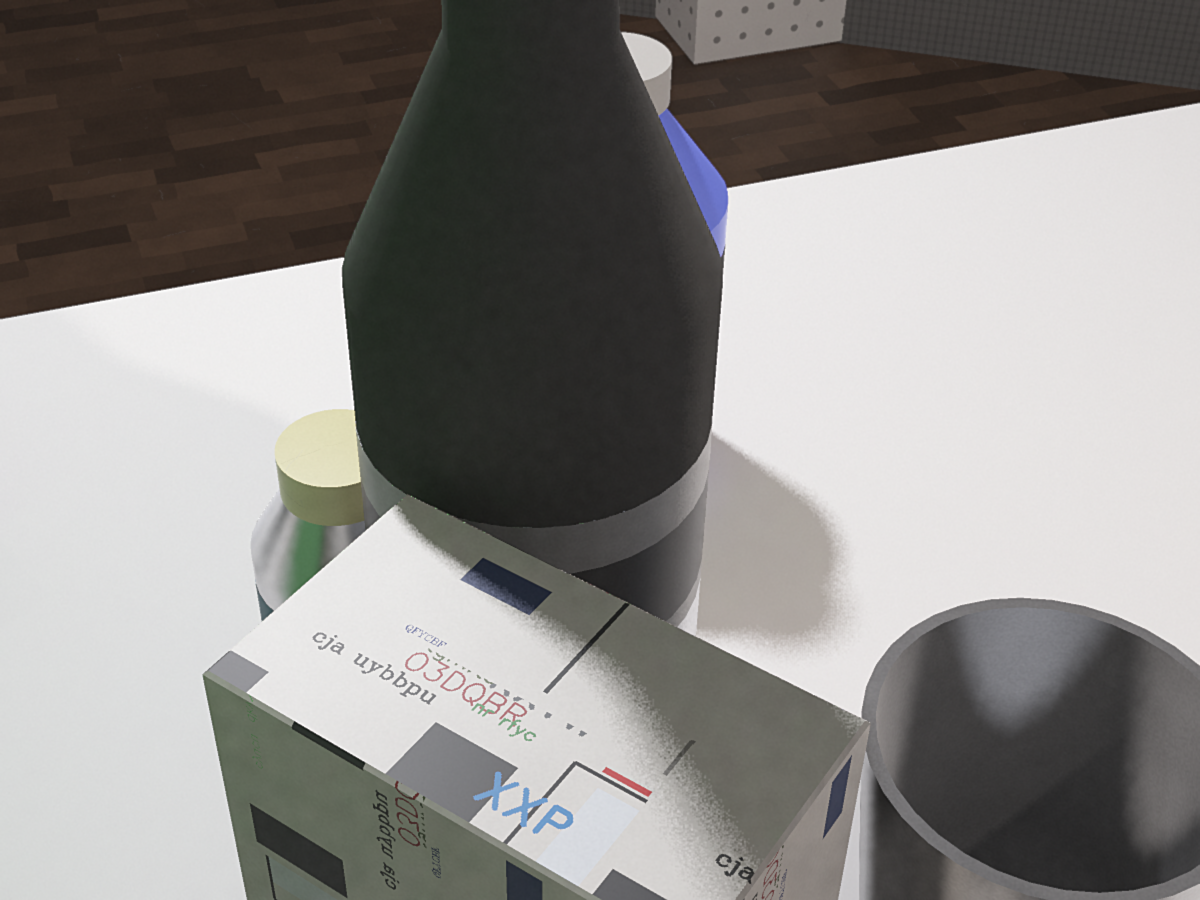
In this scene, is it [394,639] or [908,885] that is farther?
[908,885]

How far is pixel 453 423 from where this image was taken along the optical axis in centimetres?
32.5

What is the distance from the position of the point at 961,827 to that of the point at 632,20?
231.9 centimetres

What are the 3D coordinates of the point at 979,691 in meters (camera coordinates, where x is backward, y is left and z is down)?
(-0.392, -0.086, 0.055)

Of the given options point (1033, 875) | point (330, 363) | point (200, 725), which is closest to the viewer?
point (1033, 875)

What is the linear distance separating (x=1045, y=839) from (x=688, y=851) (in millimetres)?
173

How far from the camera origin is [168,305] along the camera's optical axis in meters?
0.644

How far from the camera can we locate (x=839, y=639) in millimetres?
522

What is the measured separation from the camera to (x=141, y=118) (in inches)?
93.29

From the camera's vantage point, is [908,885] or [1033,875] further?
[1033,875]

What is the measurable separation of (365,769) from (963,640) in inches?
6.07

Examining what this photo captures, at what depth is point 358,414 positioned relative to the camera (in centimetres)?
35.1

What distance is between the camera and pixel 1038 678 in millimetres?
390

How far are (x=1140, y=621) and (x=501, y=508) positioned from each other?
27.1cm

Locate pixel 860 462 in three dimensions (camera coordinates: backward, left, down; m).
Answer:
(-0.584, -0.088, 0.004)

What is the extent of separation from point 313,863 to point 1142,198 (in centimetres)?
51.6

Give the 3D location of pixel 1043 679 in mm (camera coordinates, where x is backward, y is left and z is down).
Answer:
(-390, -100, 52)

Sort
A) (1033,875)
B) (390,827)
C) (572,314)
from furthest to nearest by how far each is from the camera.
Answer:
(1033,875) > (572,314) > (390,827)

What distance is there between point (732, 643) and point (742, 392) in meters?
0.121

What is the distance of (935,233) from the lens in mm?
690

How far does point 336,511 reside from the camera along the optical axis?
1.393ft

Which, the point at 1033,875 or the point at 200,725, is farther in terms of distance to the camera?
the point at 200,725

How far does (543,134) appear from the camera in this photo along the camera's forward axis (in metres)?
0.302
